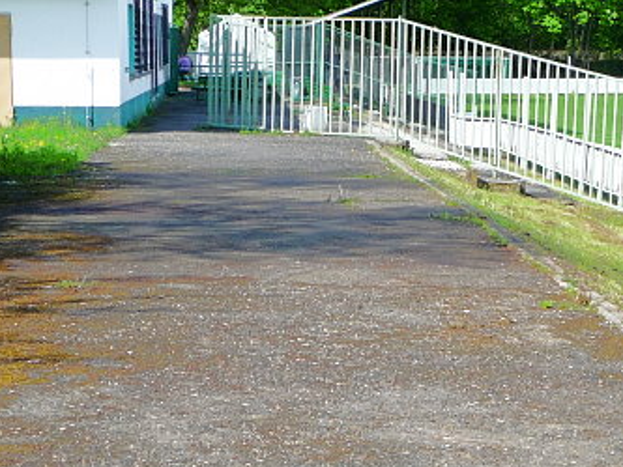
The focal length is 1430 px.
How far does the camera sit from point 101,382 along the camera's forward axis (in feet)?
24.4

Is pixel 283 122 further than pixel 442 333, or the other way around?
pixel 283 122

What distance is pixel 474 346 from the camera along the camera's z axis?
842 centimetres

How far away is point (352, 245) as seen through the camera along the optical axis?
41.0ft

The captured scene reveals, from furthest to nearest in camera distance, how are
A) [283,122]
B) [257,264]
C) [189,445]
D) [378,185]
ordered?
[283,122] > [378,185] > [257,264] > [189,445]

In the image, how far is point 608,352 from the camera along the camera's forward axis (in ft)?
27.3

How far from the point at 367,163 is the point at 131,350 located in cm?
1349

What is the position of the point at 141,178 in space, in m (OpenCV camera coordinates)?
(-2.16, -0.70, 18.25)

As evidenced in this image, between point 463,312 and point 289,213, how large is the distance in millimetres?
5495

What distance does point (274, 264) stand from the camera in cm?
1137

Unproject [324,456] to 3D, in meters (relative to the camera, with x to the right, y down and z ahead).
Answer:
(0.06, 0.96, 6.14)

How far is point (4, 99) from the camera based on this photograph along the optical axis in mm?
27183

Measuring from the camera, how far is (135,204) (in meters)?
15.3

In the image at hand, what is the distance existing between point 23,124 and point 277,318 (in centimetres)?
1873

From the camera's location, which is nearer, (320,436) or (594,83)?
(320,436)

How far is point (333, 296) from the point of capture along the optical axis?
9.98 meters

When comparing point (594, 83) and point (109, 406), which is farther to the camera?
point (594, 83)

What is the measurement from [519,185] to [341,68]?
8.38 m

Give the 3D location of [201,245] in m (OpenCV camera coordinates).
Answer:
(-0.95, 0.11, 12.42)

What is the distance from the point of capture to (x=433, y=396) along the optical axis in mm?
7194

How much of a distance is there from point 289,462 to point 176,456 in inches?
19.1

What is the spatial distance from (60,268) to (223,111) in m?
18.1

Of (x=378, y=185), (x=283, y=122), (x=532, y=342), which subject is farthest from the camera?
(x=283, y=122)
